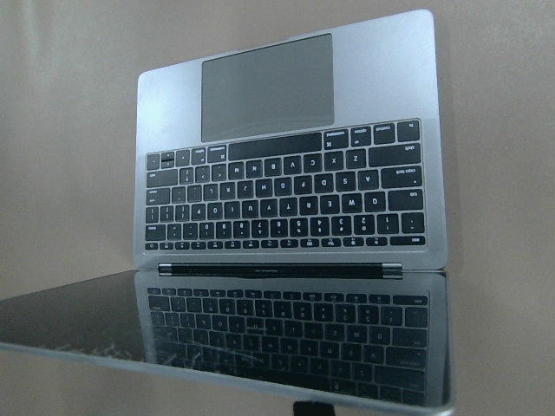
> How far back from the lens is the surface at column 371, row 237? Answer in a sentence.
The camera sees the surface at column 371, row 237 at a depth of 32.8 cm.
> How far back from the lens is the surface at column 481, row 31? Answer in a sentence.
The camera sees the surface at column 481, row 31 at a depth of 31.8 cm.
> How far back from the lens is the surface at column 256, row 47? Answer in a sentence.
The camera sees the surface at column 256, row 47 at a depth of 38.9 cm.
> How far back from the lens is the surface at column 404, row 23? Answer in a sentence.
The camera sees the surface at column 404, row 23 at a depth of 33.5 cm.
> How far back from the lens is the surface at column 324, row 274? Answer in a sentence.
The camera sees the surface at column 324, row 274 at a depth of 34.3 cm.
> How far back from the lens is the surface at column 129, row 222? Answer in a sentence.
The camera sees the surface at column 129, row 222 at a depth of 43.9 cm.
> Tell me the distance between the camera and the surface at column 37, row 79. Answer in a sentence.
The surface at column 37, row 79 sits 52.0 cm from the camera.
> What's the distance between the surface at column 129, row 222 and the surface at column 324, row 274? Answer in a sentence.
The distance separating the surface at column 129, row 222 and the surface at column 324, row 274 is roughly 22.8 cm.
